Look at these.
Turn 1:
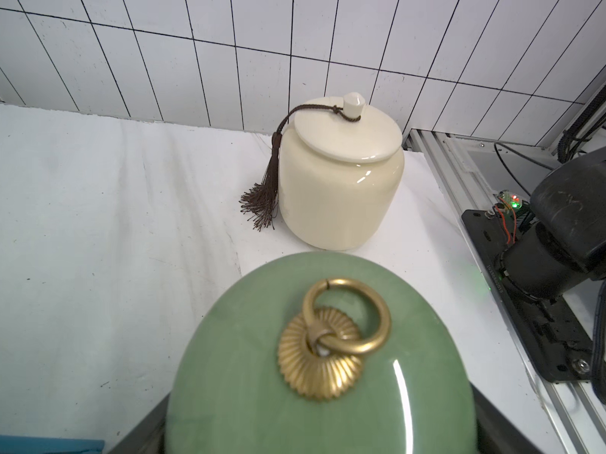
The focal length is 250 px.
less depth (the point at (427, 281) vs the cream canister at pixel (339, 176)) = The cream canister at pixel (339, 176)
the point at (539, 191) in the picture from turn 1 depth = 219 millimeters
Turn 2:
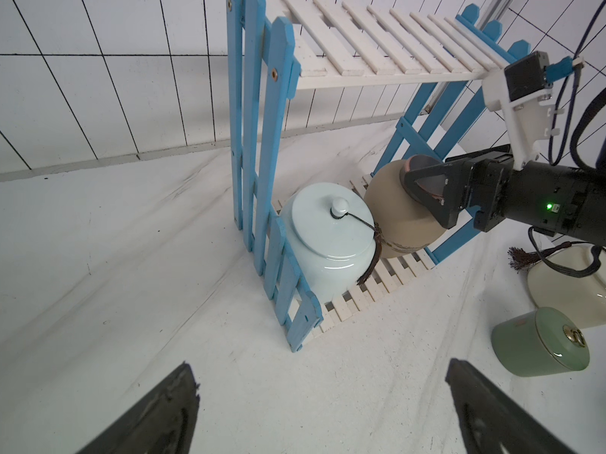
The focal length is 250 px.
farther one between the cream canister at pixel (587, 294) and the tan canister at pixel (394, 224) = The cream canister
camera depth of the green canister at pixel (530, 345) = 340 millimeters
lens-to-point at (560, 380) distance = 393 millimeters
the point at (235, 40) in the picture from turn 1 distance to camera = 361 millimeters
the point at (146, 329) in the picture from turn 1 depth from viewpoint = 210 millimeters
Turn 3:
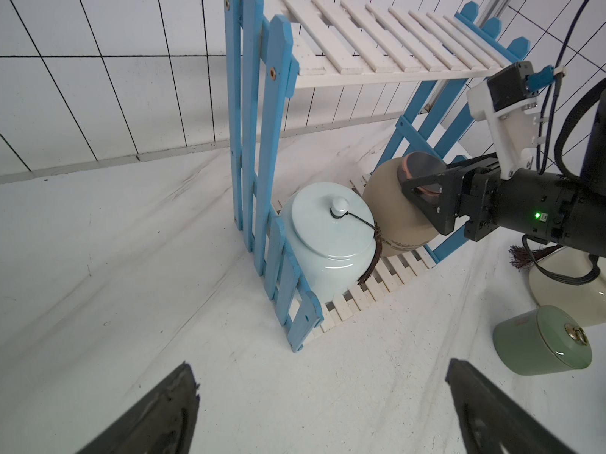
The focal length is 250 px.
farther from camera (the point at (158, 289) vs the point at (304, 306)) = The point at (158, 289)
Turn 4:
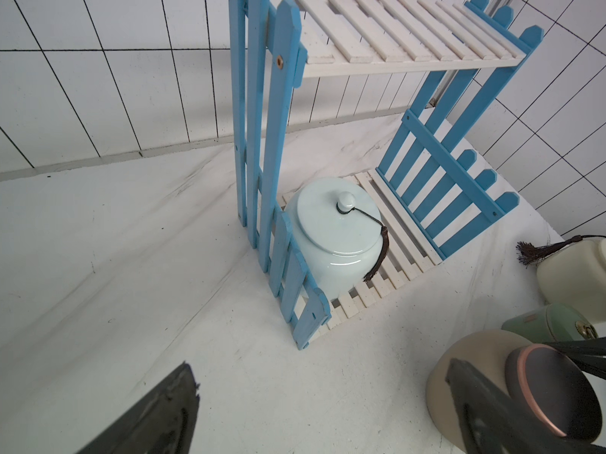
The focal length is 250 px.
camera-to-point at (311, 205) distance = 268 millimeters
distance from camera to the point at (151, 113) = 404 millimeters
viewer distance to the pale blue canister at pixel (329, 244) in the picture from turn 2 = 259 millimeters
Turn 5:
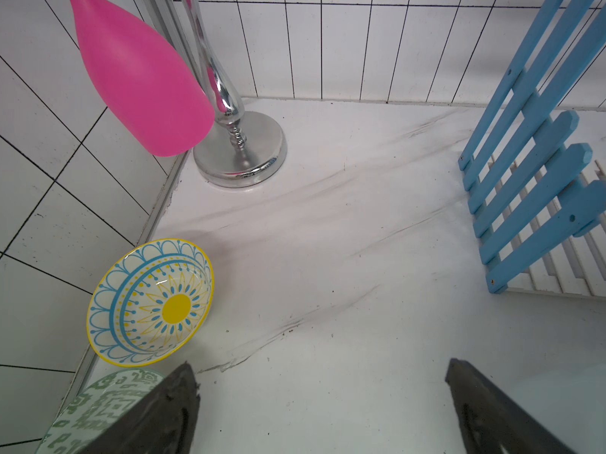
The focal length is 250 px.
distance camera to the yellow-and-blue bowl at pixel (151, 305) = 307 millimeters
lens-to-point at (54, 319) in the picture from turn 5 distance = 288 millimeters
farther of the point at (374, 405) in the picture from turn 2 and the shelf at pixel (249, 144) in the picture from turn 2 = The point at (374, 405) in the picture from turn 2
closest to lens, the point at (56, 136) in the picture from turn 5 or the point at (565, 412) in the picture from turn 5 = The point at (565, 412) in the picture from turn 5
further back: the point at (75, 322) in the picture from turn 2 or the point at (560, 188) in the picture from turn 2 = The point at (75, 322) in the picture from turn 2
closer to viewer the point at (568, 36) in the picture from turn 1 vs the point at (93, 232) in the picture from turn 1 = The point at (93, 232) in the picture from turn 1
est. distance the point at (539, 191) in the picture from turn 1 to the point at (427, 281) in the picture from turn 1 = 126 millimeters
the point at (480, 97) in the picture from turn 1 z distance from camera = 424 millimeters
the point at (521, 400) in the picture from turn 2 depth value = 362 millimeters
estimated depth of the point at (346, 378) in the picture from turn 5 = 259 millimeters
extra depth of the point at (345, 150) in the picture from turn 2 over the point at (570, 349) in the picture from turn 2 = 239 millimeters
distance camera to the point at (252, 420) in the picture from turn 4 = 278 millimeters
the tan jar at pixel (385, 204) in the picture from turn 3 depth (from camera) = 330 millimeters
